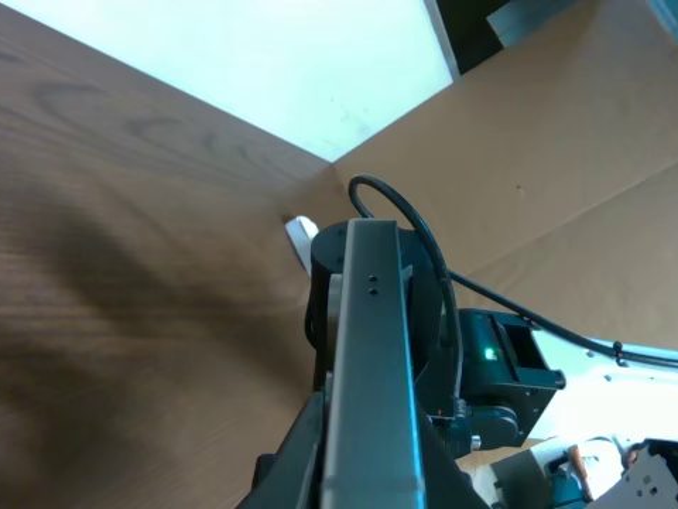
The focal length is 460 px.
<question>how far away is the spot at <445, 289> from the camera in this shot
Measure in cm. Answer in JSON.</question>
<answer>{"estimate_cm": 22.9}</answer>
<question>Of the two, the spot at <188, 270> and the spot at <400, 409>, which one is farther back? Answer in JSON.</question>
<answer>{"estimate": "spot at <188, 270>"}</answer>
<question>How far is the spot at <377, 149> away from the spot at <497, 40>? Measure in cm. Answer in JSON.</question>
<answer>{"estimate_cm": 36.2}</answer>
